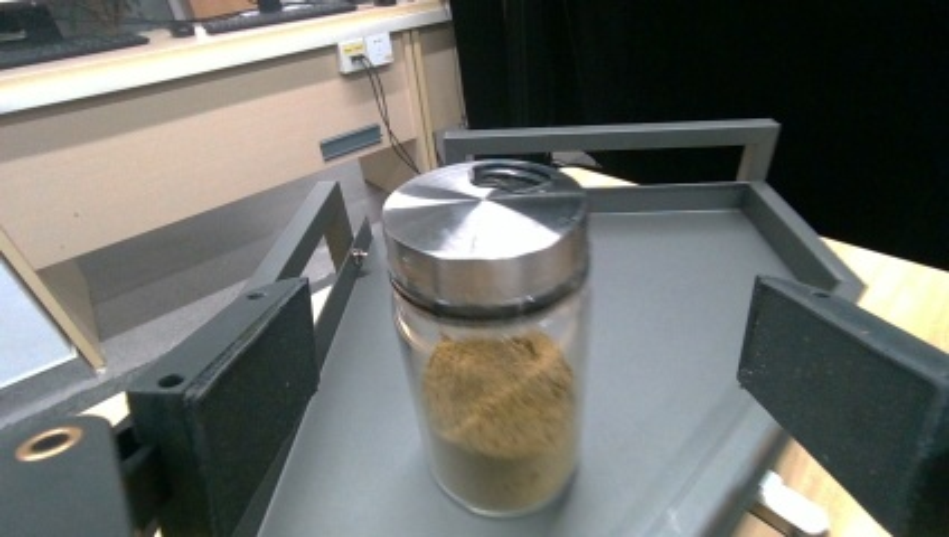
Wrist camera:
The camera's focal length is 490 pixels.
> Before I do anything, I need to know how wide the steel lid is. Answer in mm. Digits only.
52
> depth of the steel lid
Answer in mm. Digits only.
129
